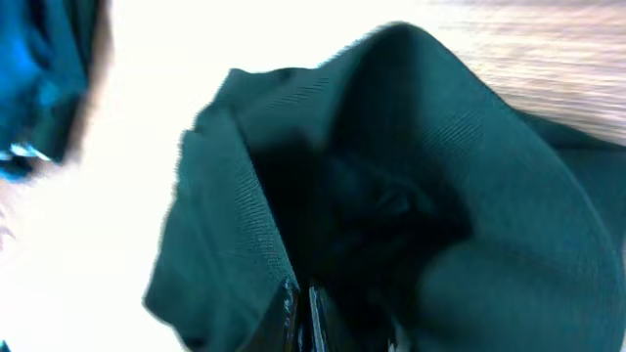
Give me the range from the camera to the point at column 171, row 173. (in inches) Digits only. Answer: 11.1
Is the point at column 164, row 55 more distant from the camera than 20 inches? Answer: no
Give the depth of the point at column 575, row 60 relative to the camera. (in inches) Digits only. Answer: 5.2
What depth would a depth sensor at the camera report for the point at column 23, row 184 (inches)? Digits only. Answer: 19.5
